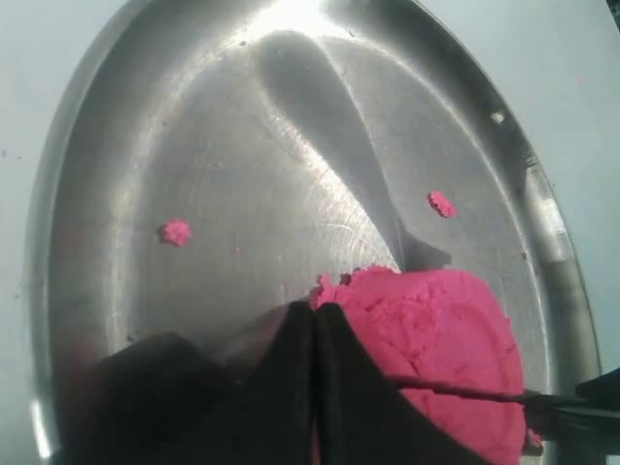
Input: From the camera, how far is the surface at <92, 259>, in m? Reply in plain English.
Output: Close to 0.108 metres.
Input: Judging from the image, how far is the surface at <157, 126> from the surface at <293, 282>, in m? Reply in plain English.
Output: Straight line: 0.060 metres.
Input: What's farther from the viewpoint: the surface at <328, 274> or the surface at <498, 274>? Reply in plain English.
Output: My answer is the surface at <498, 274>.
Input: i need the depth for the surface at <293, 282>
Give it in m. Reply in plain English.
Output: That's 0.147 metres.
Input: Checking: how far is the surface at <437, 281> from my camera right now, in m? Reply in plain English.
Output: Depth: 0.147 metres.
